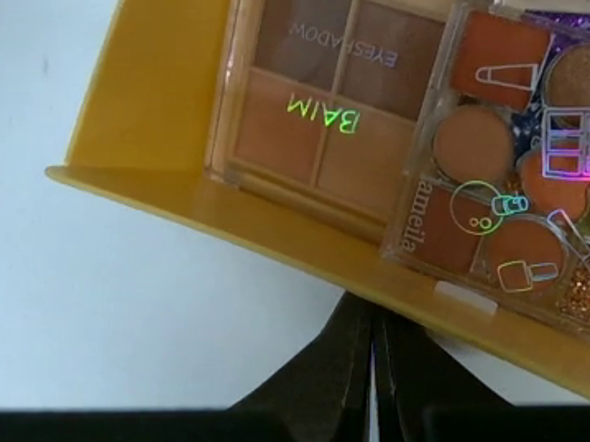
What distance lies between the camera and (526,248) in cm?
13.6

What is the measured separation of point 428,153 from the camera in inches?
5.71

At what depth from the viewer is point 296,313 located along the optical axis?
19.4 centimetres

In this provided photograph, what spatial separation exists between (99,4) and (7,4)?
4.0 cm

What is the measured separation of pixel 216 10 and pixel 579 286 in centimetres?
11.6

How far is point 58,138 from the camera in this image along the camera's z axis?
23.1cm

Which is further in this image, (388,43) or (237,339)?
(237,339)

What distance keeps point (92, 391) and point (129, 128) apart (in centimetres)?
10.1

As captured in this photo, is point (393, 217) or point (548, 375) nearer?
point (548, 375)

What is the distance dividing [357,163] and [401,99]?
0.064ft

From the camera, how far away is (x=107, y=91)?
156 mm

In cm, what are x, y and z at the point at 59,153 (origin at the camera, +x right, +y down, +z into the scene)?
(-7.9, -2.3, 23.1)

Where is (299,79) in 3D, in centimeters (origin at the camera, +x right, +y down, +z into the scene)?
(0.2, -3.7, 16.8)

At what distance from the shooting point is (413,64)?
155mm

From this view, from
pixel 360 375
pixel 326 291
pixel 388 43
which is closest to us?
pixel 360 375

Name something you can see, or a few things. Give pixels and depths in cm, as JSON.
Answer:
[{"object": "drawer", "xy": [168, 50], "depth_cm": 16.7}]

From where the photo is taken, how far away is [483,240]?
140 mm

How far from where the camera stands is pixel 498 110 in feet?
0.454
